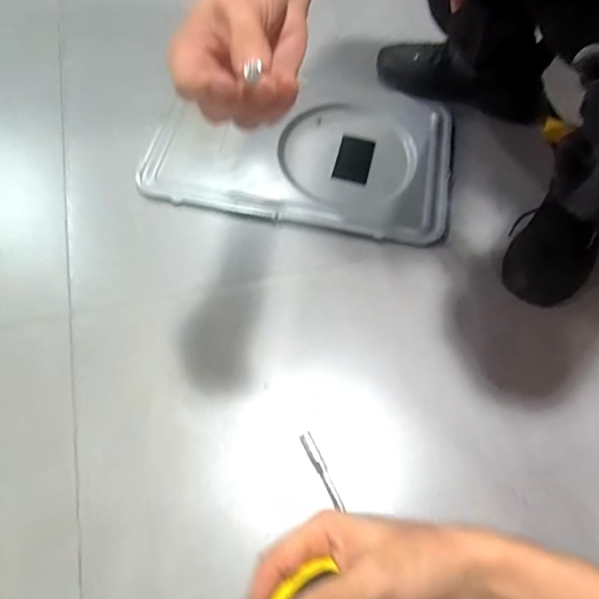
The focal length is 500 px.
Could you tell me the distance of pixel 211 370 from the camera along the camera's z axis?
2.055 feet

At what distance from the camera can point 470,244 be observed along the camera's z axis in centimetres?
72.0

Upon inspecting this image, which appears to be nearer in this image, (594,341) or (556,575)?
(556,575)

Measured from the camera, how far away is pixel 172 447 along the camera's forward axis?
586 mm

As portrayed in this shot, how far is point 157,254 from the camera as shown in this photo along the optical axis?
0.691m

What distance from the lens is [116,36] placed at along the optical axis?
759mm

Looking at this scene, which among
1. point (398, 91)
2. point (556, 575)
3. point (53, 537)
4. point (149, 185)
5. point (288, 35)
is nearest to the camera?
point (556, 575)

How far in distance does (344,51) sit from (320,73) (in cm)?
7.8

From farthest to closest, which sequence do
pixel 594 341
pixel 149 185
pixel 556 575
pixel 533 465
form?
pixel 149 185
pixel 594 341
pixel 533 465
pixel 556 575

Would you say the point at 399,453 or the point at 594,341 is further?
the point at 594,341

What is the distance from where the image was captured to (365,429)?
1.988ft

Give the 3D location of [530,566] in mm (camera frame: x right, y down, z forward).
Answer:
(131, 151, 283)

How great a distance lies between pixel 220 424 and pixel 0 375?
0.269 metres

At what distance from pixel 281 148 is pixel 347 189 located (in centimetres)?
11.9

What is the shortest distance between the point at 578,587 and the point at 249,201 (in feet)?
1.955

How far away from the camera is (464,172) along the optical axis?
769 mm

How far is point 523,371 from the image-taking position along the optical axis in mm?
645

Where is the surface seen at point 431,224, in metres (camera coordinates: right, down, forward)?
(0.193, -0.110, 0.728)

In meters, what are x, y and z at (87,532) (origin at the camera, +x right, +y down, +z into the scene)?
(-0.229, 0.252, 0.540)

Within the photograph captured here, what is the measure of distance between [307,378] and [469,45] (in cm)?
51.8

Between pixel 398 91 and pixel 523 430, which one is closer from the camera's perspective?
pixel 523 430

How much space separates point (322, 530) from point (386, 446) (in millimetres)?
322

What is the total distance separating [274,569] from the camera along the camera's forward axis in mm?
285
